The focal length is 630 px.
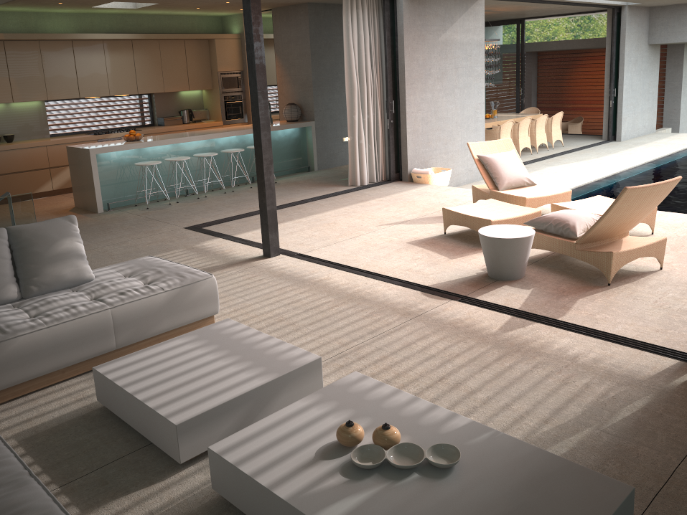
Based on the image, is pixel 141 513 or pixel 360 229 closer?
pixel 141 513

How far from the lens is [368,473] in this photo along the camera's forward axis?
8.36 ft

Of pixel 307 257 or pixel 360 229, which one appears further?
pixel 360 229

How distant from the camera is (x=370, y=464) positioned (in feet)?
8.52

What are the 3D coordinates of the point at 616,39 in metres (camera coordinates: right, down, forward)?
(6.65, -5.30, 15.02)

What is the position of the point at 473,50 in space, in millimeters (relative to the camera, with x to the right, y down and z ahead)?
(2246, -3574, 10697)

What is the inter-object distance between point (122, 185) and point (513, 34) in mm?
12924

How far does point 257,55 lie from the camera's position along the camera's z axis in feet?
18.9

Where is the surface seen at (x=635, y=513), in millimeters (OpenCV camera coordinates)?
(1169, 1022, 2608)

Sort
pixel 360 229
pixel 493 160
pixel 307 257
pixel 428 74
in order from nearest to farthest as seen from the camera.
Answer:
pixel 307 257 → pixel 360 229 → pixel 493 160 → pixel 428 74

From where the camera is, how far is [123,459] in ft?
10.4

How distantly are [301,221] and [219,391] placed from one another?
15.6 ft

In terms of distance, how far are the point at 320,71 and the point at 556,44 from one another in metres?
9.48

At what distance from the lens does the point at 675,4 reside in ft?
49.7

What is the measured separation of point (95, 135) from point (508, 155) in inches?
274

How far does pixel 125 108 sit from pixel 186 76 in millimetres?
1267

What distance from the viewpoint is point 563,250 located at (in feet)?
17.9

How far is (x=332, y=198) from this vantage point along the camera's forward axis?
29.9 ft

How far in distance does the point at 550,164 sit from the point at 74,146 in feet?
29.3

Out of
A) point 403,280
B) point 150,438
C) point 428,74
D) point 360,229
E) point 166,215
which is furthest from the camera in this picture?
point 428,74

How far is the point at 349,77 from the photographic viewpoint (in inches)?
370

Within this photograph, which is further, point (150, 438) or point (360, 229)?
point (360, 229)

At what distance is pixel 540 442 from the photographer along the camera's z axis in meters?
3.10
